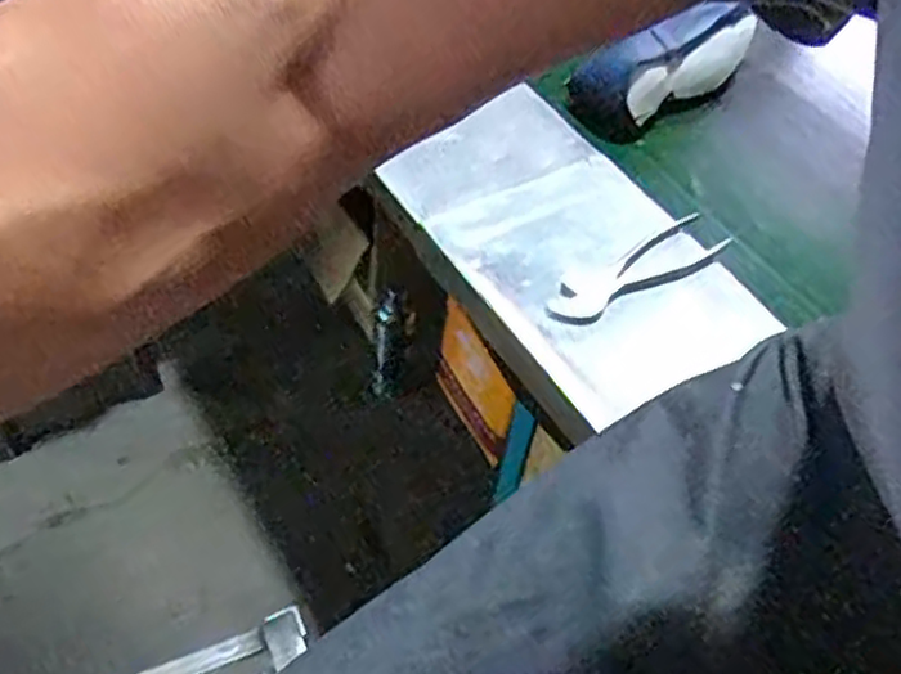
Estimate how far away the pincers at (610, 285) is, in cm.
80.0
